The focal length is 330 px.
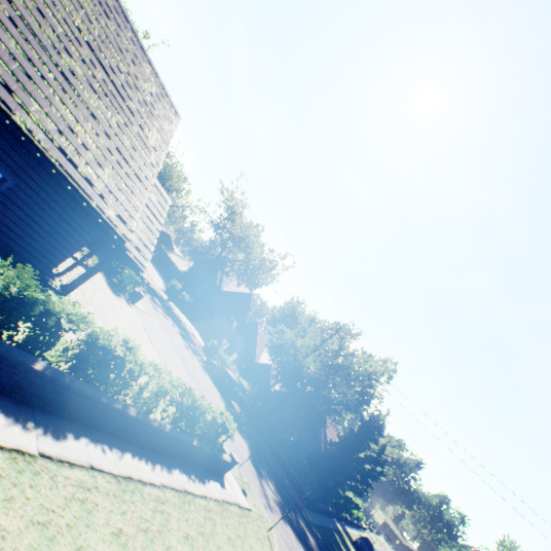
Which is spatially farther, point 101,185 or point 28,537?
point 101,185

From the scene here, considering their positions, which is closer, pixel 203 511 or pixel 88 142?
pixel 88 142

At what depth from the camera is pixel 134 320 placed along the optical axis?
63.0 feet

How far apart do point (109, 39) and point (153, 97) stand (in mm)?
2043

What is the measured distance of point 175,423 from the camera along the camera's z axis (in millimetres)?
10622

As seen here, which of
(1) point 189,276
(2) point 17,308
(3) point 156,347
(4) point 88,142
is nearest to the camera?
(2) point 17,308

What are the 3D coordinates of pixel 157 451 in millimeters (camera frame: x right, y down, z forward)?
(-3659, 5475, 9702)

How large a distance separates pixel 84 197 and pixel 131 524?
24.1ft

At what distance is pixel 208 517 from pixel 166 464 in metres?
2.08

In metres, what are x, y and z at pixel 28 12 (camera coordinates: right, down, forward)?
(-5.34, -5.63, 7.17)

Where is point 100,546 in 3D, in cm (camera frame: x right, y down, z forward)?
(-307, 474, 534)

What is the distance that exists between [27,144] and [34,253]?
2.70 metres

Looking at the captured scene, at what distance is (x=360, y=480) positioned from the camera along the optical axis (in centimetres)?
3443

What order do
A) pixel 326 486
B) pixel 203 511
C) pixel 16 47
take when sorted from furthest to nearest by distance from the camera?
pixel 326 486 > pixel 203 511 > pixel 16 47

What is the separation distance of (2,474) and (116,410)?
10.9 feet

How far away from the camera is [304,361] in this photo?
28.3 m

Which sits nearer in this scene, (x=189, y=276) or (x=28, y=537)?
(x=28, y=537)

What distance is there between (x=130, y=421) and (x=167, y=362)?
421 inches

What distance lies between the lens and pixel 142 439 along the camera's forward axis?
30.1ft

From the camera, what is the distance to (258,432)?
29549 millimetres

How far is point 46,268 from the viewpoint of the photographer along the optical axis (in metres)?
8.28

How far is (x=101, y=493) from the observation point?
247 inches

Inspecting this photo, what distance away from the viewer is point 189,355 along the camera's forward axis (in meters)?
27.5
